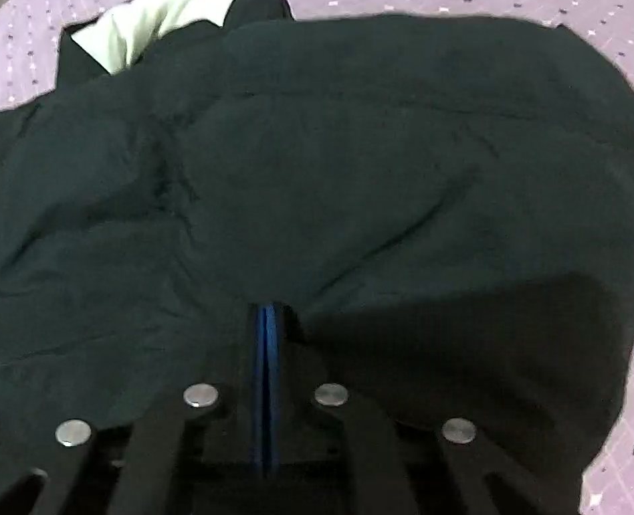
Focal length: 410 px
**Say the depth of the point at (136, 512). (Unit: centimeters) Round it.**
5

**For the point at (515, 200) and the point at (33, 0), whose distance to the camera is larger?**
point at (33, 0)

**Is the distance from the camera to the point at (125, 19) smaller than the distance from the camera to the point at (297, 279)?**
no

